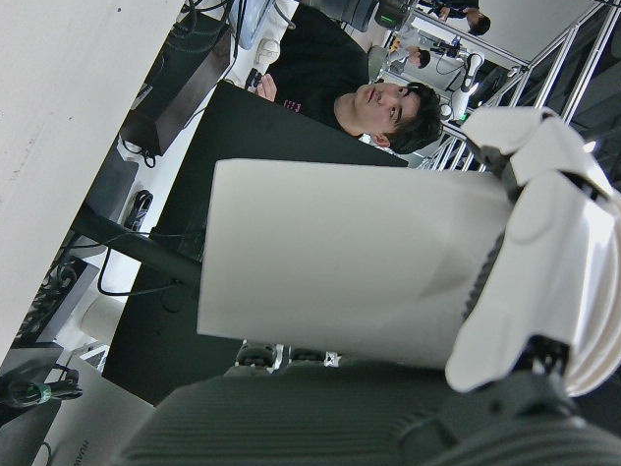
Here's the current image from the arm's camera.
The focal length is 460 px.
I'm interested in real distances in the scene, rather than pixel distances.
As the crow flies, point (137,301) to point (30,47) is 46.3 cm.
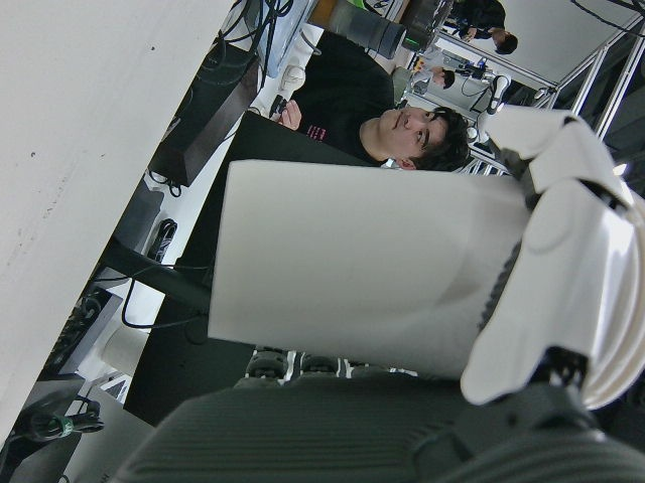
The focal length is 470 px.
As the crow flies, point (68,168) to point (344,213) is 38.0 cm.
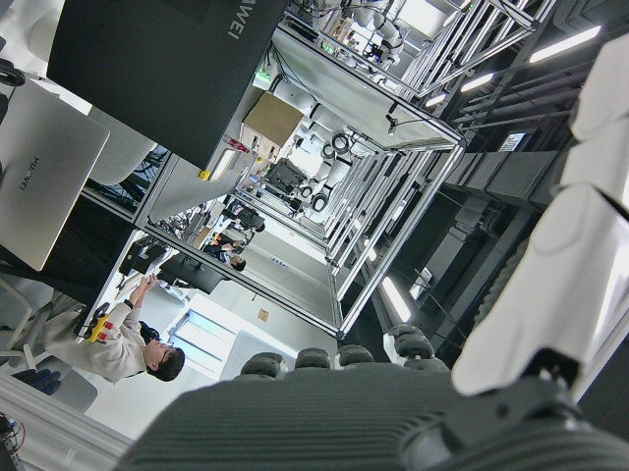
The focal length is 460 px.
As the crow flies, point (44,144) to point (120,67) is 26.3 cm.
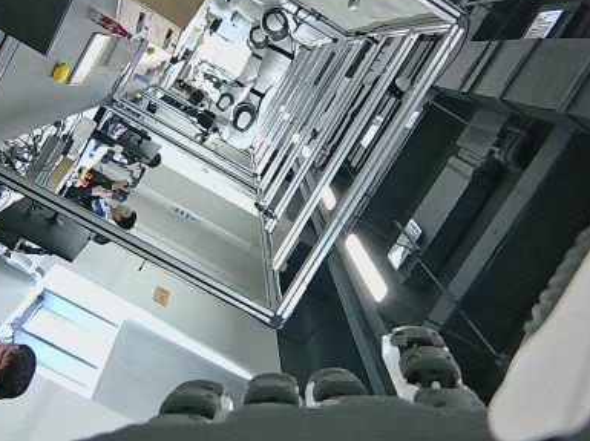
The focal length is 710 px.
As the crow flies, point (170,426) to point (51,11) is 70.9 cm.
